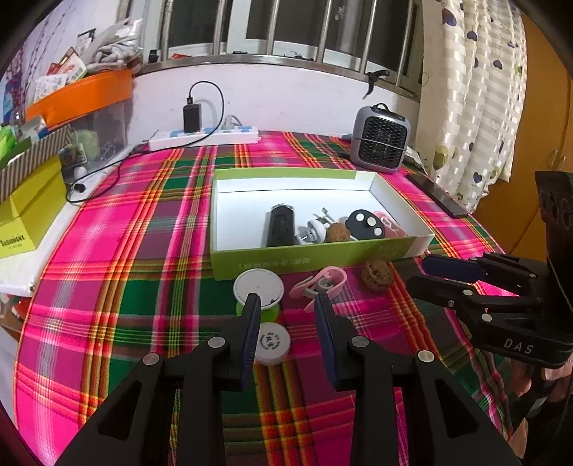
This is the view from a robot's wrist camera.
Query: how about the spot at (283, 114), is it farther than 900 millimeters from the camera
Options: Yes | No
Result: No
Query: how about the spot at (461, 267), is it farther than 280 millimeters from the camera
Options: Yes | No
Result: No
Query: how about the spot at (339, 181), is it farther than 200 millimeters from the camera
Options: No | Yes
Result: Yes
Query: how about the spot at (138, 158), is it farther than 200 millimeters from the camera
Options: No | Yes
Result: Yes
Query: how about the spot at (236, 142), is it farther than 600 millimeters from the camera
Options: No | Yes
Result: No
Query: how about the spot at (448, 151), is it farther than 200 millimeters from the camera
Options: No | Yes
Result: Yes
